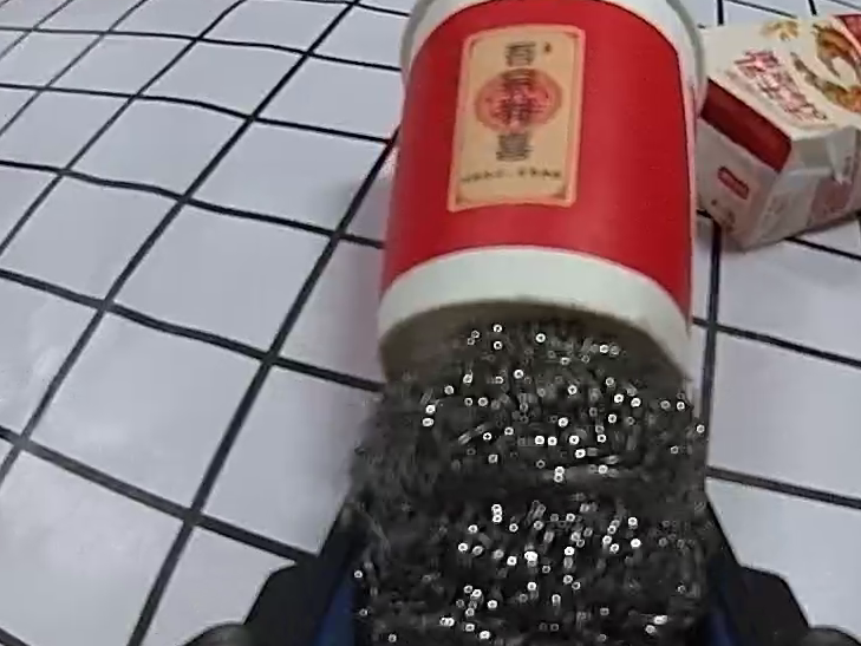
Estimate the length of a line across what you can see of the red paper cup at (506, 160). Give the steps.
Real span ≈ 5.1 cm
Opposite edges: (398, 155), (693, 171)
Apparent span = √((693 − 398)² + (171 − 155)²) = 295 px
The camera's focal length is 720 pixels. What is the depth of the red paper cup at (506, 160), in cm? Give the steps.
Depth = focal length × real span ÷ apparent span = 720 × 5.1 ÷ 295 = 12.4 cm
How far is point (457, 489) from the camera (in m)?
0.091
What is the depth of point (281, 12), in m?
0.240
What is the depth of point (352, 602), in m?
0.097
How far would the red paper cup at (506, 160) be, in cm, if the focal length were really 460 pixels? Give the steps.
Depth = focal length × real span ÷ apparent span = 460 × 5.1 ÷ 295 = 8.0 cm
